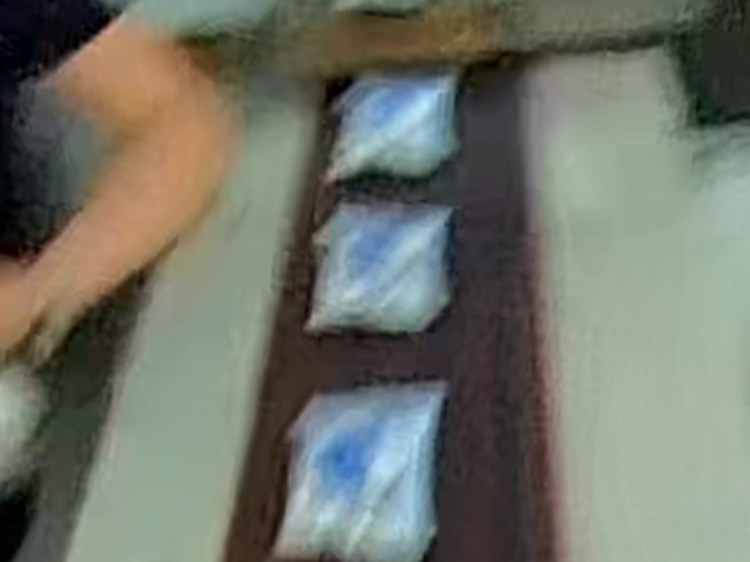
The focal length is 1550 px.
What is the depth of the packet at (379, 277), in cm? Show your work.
Endpoints: (314, 268), (450, 268)
Physical size: about 10.0 cm
Size in the image = 450 - 314 = 136 px
Depth = focal length * physical size / size in the image = 1550 * 10.0 / 136 = 114.0 cm
